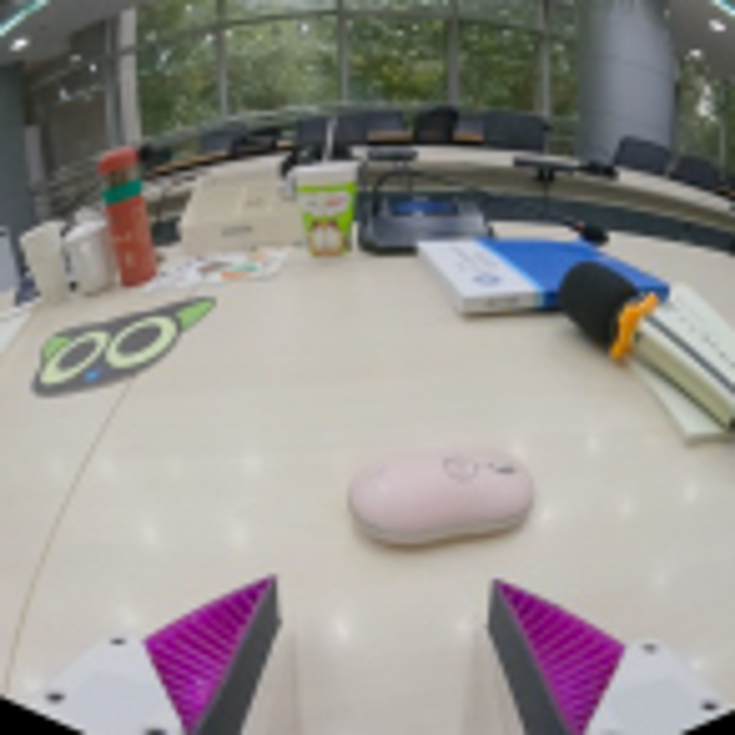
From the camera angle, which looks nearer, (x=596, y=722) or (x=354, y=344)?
(x=596, y=722)

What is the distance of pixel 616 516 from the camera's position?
23.0cm

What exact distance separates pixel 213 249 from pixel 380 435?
20.80 inches

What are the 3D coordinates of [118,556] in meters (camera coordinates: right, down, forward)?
(-0.154, 0.109, 0.219)

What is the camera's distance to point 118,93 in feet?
12.24

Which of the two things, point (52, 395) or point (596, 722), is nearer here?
point (596, 722)

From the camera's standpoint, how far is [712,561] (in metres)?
0.19

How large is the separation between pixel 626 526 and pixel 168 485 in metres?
0.30

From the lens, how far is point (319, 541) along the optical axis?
0.23 m

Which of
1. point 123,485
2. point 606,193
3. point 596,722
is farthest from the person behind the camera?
point 606,193

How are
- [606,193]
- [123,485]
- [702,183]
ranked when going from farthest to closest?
[702,183], [606,193], [123,485]

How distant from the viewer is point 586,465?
0.27 meters

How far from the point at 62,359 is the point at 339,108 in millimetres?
5008

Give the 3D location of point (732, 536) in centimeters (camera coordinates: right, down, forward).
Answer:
(24.5, 10.3, 20.0)

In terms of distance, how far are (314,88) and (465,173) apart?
3749 mm

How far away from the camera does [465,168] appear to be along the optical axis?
1614 millimetres

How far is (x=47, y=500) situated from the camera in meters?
0.26

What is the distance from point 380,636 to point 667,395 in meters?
0.31

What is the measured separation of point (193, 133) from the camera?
4277mm

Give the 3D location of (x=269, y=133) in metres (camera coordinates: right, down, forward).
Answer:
(-0.647, -1.558, 2.556)

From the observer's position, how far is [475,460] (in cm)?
23.8

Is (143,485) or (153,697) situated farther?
(143,485)

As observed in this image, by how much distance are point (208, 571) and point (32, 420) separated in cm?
28.4
